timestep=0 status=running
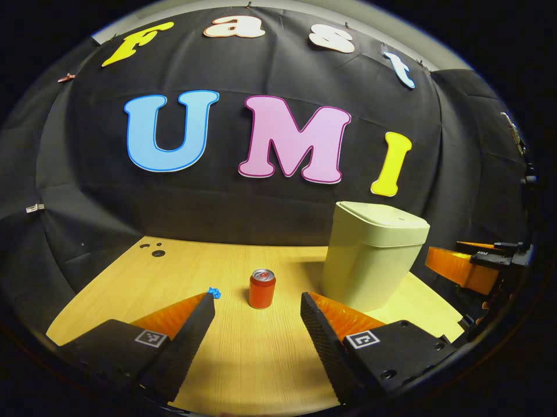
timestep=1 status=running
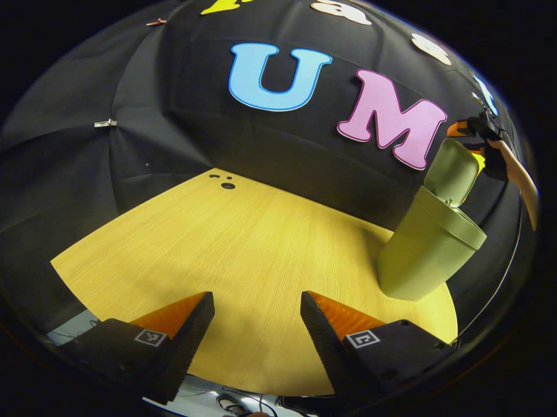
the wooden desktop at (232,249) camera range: 40 cm.
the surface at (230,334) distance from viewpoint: 22 cm.
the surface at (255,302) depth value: 29 cm.
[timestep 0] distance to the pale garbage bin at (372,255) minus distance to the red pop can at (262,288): -7 cm.
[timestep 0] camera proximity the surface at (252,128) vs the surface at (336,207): The surface at (336,207).
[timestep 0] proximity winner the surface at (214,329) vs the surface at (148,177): The surface at (214,329).
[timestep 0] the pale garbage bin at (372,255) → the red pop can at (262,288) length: 25 cm.
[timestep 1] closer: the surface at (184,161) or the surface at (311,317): The surface at (311,317).
